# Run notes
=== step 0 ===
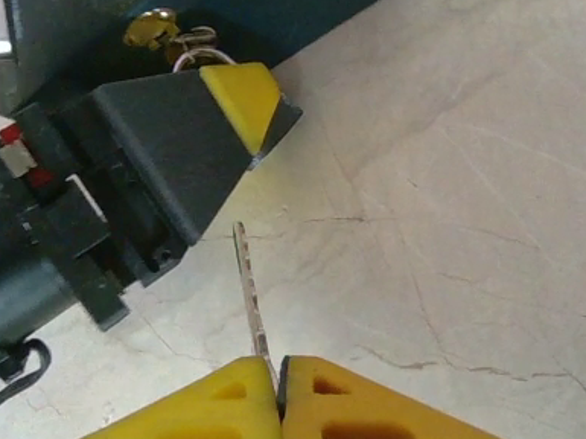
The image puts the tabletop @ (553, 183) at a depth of 7.2 inches.
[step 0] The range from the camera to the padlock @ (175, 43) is 8.3 inches.
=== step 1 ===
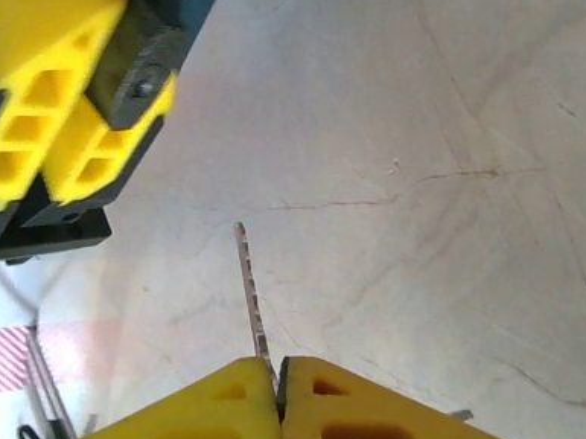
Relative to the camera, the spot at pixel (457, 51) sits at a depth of 6.1 inches.
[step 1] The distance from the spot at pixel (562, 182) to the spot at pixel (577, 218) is 0.3 inches.
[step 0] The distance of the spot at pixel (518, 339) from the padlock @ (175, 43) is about 5.9 inches.
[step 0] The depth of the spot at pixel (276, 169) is 9.7 inches.
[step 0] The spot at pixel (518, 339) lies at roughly 7.3 inches from the camera.
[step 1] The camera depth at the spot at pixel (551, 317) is 5.3 inches.
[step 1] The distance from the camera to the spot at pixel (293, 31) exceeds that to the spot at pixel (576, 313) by 3.7 inches.
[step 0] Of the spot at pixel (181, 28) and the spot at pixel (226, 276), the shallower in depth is the spot at pixel (181, 28).
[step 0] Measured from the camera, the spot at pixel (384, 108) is 8.7 inches away.
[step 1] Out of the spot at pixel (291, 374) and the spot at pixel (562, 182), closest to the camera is the spot at pixel (291, 374).
